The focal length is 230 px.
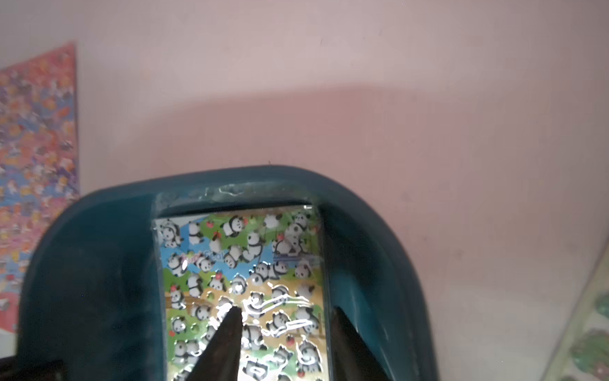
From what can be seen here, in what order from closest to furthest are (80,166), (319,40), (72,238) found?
(72,238)
(319,40)
(80,166)

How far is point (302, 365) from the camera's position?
0.426ft

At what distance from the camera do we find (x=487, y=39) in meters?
0.140

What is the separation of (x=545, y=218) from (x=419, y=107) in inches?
3.18

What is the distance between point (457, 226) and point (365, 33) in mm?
120

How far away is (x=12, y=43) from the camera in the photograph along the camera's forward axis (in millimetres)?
194

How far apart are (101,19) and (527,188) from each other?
0.323 m

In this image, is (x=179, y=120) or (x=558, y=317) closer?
(x=558, y=317)

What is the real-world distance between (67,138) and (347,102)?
0.747 ft

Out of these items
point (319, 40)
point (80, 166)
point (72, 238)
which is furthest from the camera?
point (80, 166)

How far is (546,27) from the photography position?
137 mm

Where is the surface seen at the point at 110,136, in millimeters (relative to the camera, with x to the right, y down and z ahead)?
(-155, -40, 171)

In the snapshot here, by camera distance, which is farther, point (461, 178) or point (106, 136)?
point (106, 136)

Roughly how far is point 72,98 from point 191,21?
0.121 meters

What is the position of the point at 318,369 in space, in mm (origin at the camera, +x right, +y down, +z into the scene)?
(7, 91, 129)

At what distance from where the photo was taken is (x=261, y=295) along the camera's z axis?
0.436 ft

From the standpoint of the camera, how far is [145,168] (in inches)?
6.44

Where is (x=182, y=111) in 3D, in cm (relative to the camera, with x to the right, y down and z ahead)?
(-9.0, -5.4, 16.2)

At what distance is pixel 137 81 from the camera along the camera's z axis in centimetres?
17.1

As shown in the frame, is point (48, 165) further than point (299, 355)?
Yes

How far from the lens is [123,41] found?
0.176 m

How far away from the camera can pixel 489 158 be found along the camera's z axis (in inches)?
5.32

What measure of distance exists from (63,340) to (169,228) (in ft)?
0.228
